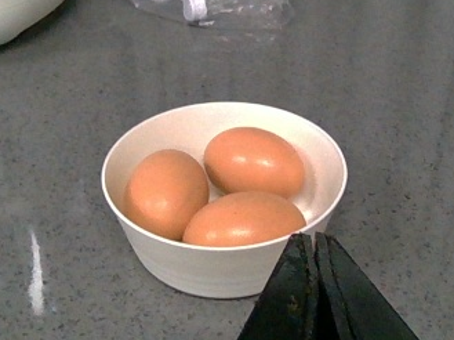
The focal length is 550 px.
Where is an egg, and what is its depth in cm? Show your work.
Position in the image: (246, 158)
Edge pixels: (204, 157), (303, 164)
Span in pixels = sqrt((303 - 204)^2 + (164 - 157)^2) = 99 px
True span: about 5.4 cm
Distance from the camera = focal length * true span / span in pixels = 550 * 5.4 / 99 = 30.0 cm
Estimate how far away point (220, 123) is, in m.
0.317
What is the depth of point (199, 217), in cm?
24.9
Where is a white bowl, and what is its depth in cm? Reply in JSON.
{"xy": [200, 271], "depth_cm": 23.4}
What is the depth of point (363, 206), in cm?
31.8
